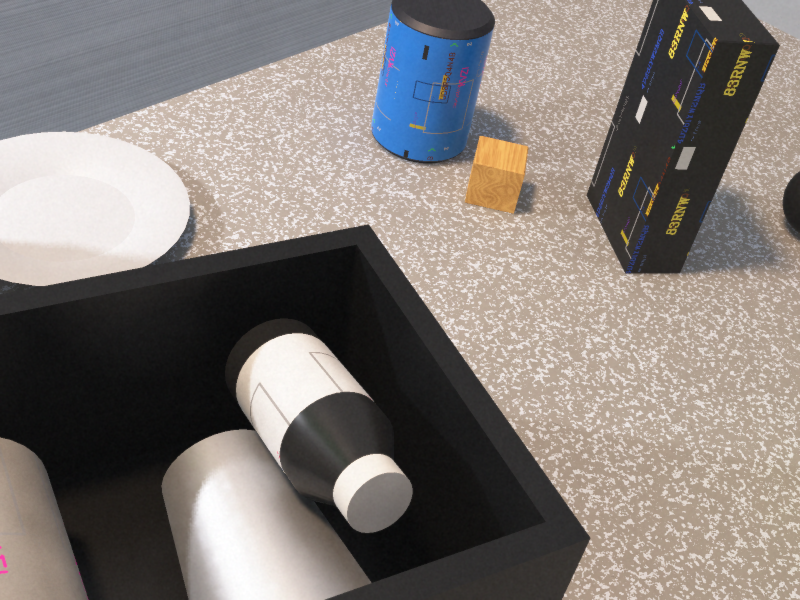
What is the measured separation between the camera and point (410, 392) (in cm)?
50.3

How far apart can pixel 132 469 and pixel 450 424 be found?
17.8 centimetres

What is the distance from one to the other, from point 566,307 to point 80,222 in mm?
317

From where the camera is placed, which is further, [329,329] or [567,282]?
[567,282]

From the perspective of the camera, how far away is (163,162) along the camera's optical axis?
722mm

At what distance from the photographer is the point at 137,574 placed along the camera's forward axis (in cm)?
50.3

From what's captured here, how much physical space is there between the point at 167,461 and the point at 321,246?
0.465 ft

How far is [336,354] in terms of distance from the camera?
22.58 inches

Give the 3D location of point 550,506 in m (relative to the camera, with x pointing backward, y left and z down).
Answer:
(-0.422, -0.059, 0.081)

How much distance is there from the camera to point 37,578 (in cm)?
40.4

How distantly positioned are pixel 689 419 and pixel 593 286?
121 millimetres

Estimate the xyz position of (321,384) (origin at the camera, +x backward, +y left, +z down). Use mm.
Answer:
(-463, 34, 37)

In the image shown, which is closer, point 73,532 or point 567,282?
point 73,532

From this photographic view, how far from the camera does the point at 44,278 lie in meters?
0.624

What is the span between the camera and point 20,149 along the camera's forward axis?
0.712 metres

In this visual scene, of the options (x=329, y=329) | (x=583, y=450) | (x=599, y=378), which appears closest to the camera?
(x=329, y=329)

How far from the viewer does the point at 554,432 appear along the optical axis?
616mm
